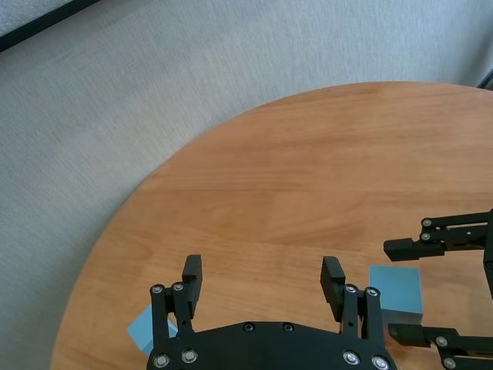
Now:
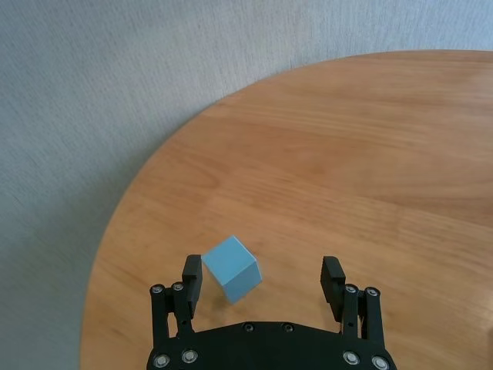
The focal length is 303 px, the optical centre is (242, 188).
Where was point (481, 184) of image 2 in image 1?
[347, 212]
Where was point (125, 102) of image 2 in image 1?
[67, 198]
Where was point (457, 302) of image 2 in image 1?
[321, 322]
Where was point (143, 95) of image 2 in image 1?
[82, 188]
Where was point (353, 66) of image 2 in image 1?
[259, 117]
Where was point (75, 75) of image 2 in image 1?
[17, 190]
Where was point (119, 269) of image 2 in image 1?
[74, 349]
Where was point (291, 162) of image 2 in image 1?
[207, 221]
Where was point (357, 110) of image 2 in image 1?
[260, 160]
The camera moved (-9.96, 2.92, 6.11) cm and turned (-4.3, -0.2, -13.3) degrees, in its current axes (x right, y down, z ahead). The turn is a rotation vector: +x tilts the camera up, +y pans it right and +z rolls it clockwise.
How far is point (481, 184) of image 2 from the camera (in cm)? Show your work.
Same point in image 1: (347, 212)
Lens distortion: small
With the camera's turn undone = (347, 212) rotated by (4.3, 0.2, 13.3) degrees = (342, 213)
Shift in x = 342 - 481 = -139 px
Pixels from centre = 342 - 242 = 100 px
Depth = (focal length * move right - pixels from centre * move ahead) / shift = (303 * (-9.96) - 100 * 6.11) / (-139) = (-3017.88 - 611) / (-139) = -3628.88 / (-139) = 26.1 cm
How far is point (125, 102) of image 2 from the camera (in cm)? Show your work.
Same point in image 1: (67, 198)
Lens distortion: small
With the camera's turn undone = (67, 198) rotated by (4.3, 0.2, 13.3) degrees = (73, 135)
Shift in x = 73 - 125 = -52 px
Pixels from centre = 73 - 242 = -169 px
Depth = (focal length * move right - pixels from centre * move ahead) / shift = (303 * (-9.96) - (-169) * 6.11) / (-52) = (-3017.88 - (-1032.59)) / (-52) = -1985.29 / (-52) = 38.2 cm
